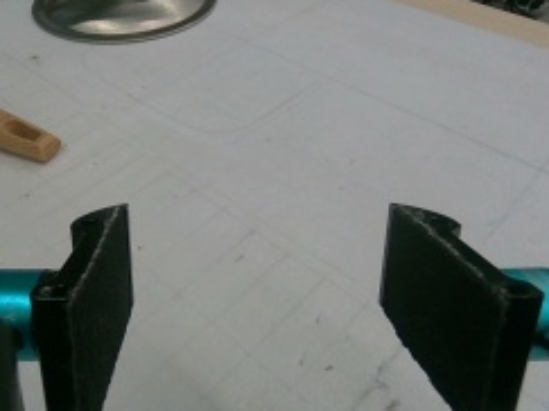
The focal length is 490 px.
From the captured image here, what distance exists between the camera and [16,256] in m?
0.203

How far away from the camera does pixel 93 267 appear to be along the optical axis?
0.251 ft

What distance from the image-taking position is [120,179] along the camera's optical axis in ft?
0.796

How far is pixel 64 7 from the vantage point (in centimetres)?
36.7

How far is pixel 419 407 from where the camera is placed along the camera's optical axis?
0.564 feet

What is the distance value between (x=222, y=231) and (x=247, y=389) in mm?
76

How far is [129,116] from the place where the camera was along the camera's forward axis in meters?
0.282

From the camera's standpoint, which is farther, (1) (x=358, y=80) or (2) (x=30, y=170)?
(1) (x=358, y=80)

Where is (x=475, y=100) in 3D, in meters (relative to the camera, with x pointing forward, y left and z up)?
(0.312, -0.117, 0.062)

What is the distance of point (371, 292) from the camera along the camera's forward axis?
20.5cm

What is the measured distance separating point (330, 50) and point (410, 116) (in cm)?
8.5

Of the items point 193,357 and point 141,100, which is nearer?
point 193,357

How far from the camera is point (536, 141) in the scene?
0.286 meters

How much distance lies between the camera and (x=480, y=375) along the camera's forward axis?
0.078m

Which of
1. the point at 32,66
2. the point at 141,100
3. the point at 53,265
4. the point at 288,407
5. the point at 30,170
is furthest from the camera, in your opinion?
the point at 32,66

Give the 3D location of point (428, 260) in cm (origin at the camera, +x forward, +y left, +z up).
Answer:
(9.2, -2.7, -1.0)

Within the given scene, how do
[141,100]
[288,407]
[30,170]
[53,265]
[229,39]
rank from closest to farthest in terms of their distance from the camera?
[288,407]
[53,265]
[30,170]
[141,100]
[229,39]

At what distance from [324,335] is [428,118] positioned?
16.0cm

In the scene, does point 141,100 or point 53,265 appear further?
point 141,100

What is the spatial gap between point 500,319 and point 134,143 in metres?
0.225

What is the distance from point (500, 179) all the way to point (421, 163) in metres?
0.038

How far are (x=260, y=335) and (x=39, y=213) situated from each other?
0.398 ft

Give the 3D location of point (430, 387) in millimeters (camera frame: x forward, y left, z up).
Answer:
(178, -54, -64)
